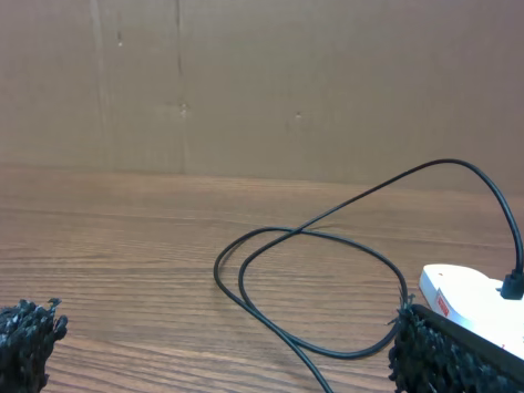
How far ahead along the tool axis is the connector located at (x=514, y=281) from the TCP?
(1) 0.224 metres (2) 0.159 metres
2
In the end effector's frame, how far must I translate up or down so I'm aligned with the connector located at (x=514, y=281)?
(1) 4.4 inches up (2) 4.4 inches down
2
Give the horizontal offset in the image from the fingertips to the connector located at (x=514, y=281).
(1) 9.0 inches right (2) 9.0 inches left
1
